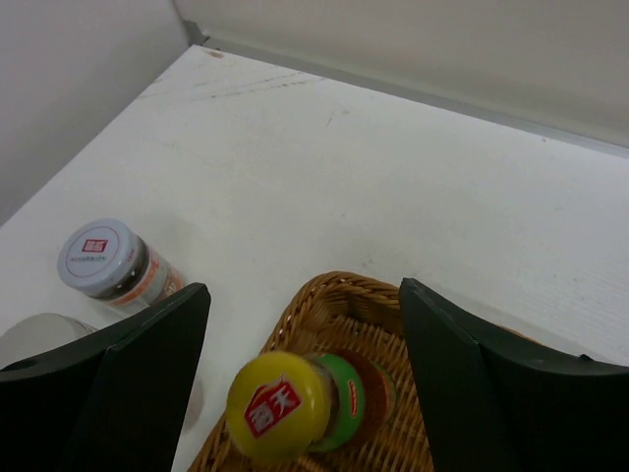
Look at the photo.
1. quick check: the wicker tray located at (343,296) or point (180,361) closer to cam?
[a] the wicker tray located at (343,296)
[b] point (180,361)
b
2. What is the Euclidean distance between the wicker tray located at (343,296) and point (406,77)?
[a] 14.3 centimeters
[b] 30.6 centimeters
b
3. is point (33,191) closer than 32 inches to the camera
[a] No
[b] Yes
b
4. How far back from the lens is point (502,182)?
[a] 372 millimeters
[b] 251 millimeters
a
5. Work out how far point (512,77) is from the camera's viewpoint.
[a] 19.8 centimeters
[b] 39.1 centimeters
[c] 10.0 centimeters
b
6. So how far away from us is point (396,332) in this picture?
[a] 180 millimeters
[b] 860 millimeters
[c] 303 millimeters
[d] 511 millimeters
c
